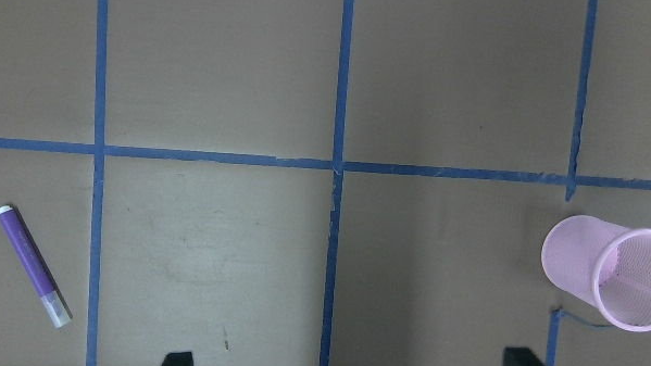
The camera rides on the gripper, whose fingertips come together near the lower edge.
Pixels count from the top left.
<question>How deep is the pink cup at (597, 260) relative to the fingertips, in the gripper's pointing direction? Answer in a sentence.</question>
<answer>The remaining forward travel before the fingers are even with the pink cup at (597, 260) is 266 mm.</answer>
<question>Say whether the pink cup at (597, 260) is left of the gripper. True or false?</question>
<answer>False.</answer>
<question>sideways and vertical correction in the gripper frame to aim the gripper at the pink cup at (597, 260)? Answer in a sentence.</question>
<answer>In the gripper's own frame, pointing the fingers straight at the pink cup at (597, 260) calls for a shift of 232 mm right and 41 mm down.</answer>
